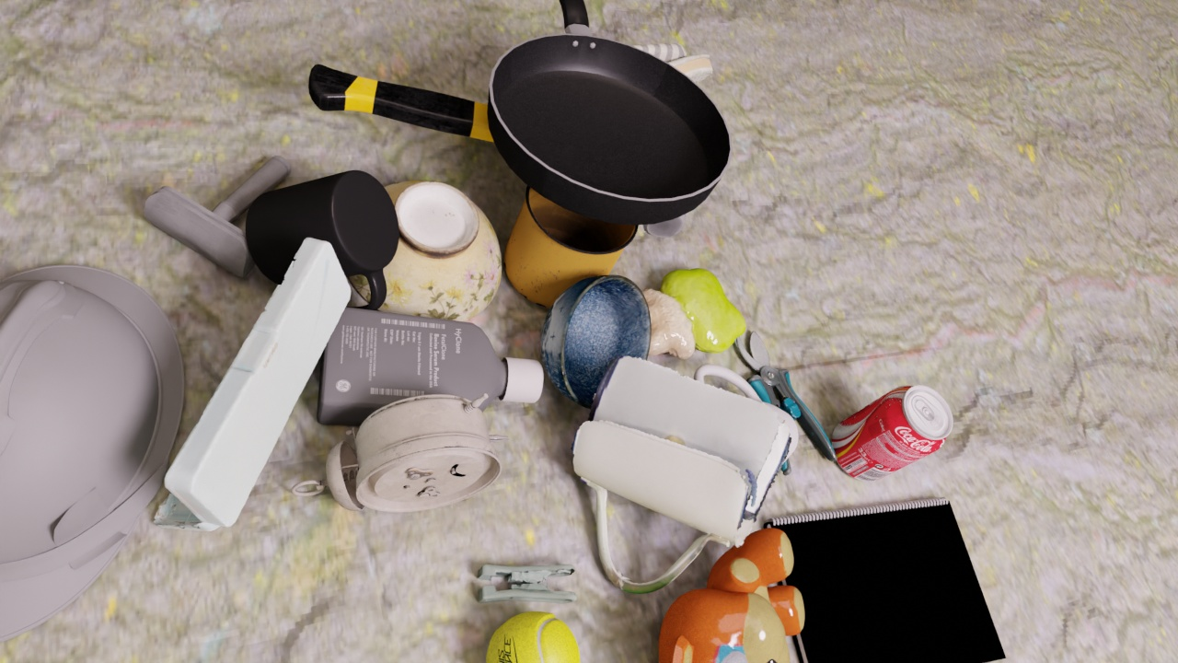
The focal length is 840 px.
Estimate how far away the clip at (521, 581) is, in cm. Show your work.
Edges: (478, 595), (576, 594)
Real size ~ 7.3 cm
Size in the image = sqrt((576 - 478)**2 + (595 - 594)**2) = 98 px
Distance = focal length * real size / size in the image = 840 * 7.3 / 98 = 62.6 cm
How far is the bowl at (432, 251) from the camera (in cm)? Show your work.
Edges: (440, 182), (440, 318)
Real size ~ 11.7 cm
Size in the image = 318 - 182 = 136 px
Distance = focal length * real size / size in the image = 840 * 11.7 / 136 = 72.3 cm
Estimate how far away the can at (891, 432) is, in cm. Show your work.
Edges: (836, 462), (949, 406)
Real size ~ 11.6 cm
Size in the image = sqrt((949 - 836)**2 + (462 - 406)**2) = 126 px
Distance = focal length * real size / size in the image = 840 * 11.6 / 126 = 77.3 cm
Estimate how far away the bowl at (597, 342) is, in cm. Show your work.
Edges: (586, 278), (586, 408)
Real size ~ 11.2 cm
Size in the image = 408 - 278 = 130 px
Distance = focal length * real size / size in the image = 840 * 11.2 / 130 = 72.4 cm
